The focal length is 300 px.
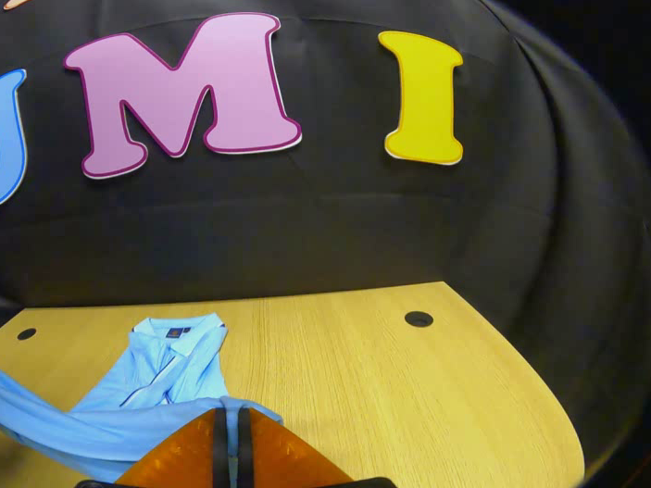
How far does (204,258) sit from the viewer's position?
505mm

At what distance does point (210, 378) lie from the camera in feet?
1.058

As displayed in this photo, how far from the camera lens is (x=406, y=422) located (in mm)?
263

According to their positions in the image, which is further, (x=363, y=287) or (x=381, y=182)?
(x=363, y=287)

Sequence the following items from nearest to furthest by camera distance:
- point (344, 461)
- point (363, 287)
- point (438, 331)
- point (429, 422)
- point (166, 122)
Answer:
point (344, 461), point (429, 422), point (166, 122), point (438, 331), point (363, 287)

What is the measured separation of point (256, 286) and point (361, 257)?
221 millimetres

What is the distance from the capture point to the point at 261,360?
372 millimetres

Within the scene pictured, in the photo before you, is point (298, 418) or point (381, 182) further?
point (381, 182)

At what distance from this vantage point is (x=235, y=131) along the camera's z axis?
413mm

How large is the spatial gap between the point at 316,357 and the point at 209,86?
478 millimetres

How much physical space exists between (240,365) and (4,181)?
22.12 inches

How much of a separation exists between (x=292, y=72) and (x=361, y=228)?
1.082 ft

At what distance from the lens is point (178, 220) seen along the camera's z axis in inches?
17.80

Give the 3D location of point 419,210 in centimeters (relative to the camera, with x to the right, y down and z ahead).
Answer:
(19.0, -7.7, 56.6)

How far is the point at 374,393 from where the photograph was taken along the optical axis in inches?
12.29

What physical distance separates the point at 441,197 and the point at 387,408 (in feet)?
1.453

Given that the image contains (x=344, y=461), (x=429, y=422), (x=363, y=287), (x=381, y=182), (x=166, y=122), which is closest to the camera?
(x=344, y=461)

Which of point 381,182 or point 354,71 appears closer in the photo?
point 354,71

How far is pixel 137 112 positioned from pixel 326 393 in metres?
0.521

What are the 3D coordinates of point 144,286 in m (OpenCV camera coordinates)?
(-0.356, 0.092, 0.503)

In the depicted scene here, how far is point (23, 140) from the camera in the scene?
27.5 centimetres

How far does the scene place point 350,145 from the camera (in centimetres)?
47.7

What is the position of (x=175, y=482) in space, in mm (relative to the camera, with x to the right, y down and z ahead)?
(-39, 84, 54)
